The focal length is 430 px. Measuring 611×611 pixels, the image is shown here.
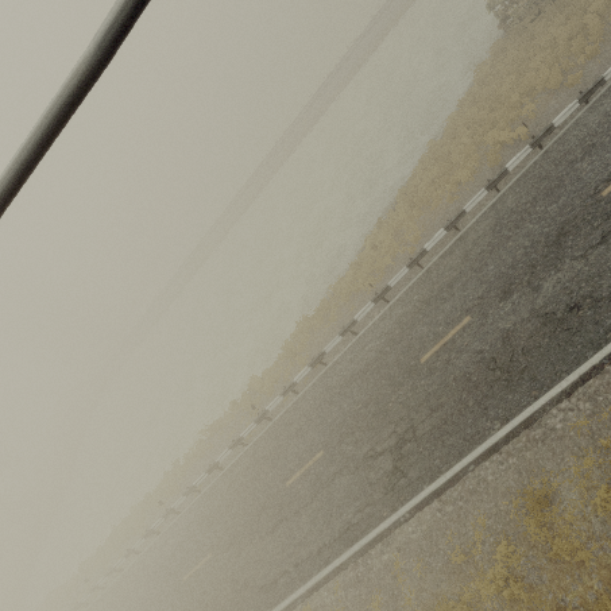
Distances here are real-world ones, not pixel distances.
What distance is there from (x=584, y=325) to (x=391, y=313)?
295 inches

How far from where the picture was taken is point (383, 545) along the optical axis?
42.0ft

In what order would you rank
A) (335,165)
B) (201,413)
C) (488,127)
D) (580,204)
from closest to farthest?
(580,204)
(488,127)
(201,413)
(335,165)

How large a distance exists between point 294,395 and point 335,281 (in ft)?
21.1

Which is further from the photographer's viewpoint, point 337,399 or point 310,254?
point 310,254

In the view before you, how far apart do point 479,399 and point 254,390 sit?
14523mm

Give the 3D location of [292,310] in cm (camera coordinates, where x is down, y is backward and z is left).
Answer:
(24, -2603, 71)

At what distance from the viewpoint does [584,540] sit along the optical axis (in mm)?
8842

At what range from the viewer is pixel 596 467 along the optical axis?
9169mm

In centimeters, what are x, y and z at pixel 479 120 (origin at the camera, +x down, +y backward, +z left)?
(-834, -1829, -785)

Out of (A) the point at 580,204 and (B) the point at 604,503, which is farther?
(A) the point at 580,204

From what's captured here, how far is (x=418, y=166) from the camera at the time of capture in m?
20.5

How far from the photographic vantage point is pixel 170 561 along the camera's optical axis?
21984 mm

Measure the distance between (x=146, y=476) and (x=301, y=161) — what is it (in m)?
28.8

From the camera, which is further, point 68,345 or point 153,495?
point 68,345

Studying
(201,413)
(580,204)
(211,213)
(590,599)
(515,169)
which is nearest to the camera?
(590,599)

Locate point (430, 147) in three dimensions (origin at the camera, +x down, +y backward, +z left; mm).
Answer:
(-7896, -20545, -6282)

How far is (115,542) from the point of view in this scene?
2910 centimetres
